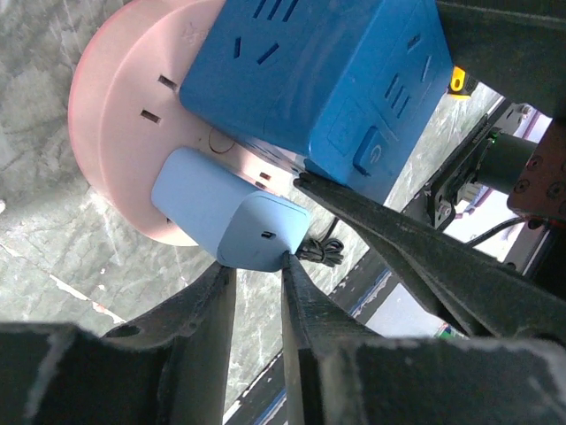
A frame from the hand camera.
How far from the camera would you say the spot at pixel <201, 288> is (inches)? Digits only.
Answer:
4.0
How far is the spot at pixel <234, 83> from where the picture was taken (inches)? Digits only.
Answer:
4.4
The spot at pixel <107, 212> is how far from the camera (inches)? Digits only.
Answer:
6.5
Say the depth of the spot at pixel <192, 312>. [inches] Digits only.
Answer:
3.4
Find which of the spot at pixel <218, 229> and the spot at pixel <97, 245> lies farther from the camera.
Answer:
spot at pixel <97, 245>
